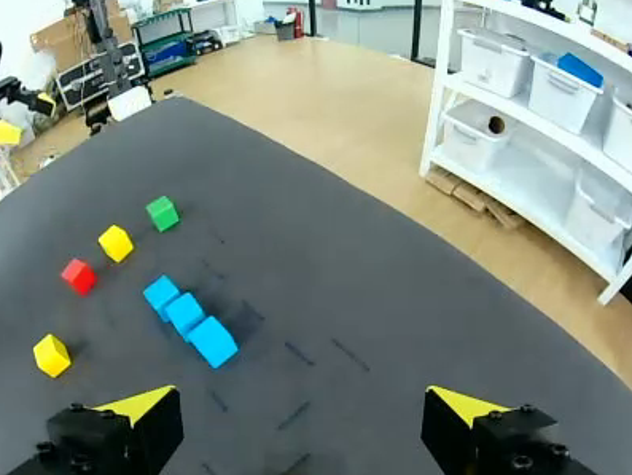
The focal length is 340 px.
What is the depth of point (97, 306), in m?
0.340
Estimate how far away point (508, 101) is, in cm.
99.7
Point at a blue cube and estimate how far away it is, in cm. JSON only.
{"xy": [214, 341], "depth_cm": 28.0}
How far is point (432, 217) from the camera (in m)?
1.401
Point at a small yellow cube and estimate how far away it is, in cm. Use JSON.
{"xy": [115, 241], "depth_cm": 36.7}
